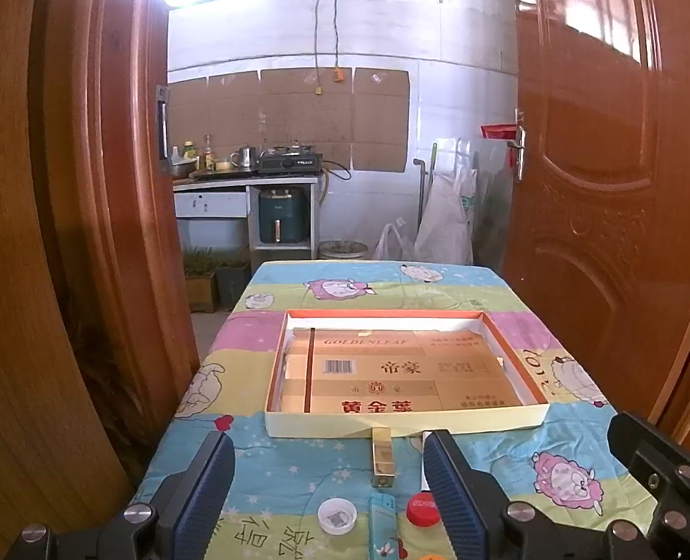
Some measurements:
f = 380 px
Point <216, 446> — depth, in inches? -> 3.9 in.
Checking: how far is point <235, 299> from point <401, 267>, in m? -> 1.438 m.
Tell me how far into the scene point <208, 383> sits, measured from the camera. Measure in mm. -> 419 mm.
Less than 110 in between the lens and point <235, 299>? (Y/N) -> Y.
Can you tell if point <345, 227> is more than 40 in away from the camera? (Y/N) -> Y.
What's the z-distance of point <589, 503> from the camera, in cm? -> 25.4 cm.
